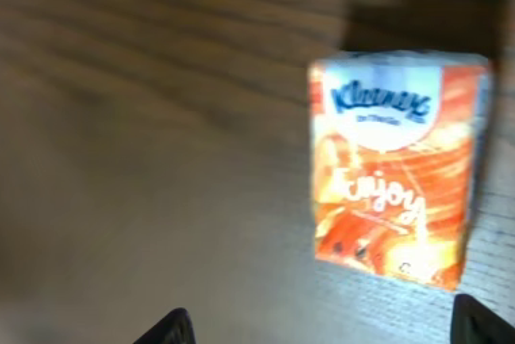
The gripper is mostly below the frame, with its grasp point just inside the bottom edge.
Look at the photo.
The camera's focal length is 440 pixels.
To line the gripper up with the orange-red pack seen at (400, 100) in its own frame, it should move 0.026 m right and 0.039 m up.
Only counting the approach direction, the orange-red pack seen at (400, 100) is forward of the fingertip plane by 0.053 m.
